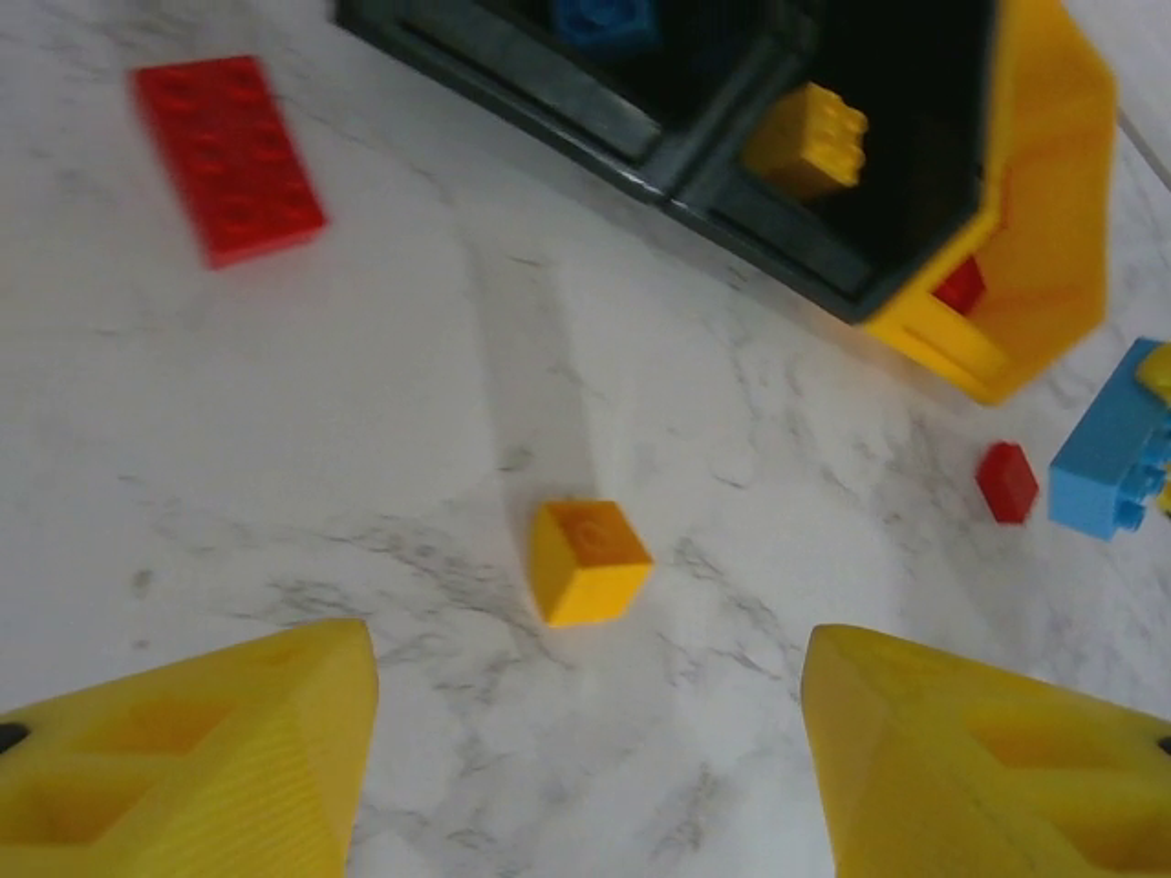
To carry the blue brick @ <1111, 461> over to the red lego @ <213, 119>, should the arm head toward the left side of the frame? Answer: Yes
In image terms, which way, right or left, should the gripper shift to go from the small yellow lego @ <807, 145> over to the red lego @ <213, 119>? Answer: Left
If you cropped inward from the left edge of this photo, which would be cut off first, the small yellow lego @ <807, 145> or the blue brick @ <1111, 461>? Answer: The small yellow lego
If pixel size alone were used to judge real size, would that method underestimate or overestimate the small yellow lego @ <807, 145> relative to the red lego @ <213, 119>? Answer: Underestimate
